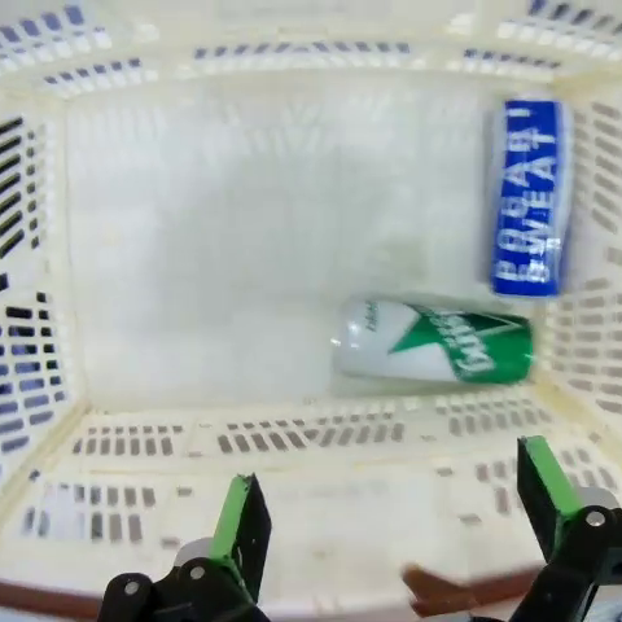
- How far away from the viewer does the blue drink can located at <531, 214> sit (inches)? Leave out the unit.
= 11.0
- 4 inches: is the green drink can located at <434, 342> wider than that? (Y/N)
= N
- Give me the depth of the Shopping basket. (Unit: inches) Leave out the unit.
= 11.7
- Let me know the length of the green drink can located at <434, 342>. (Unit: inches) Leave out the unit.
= 5.2
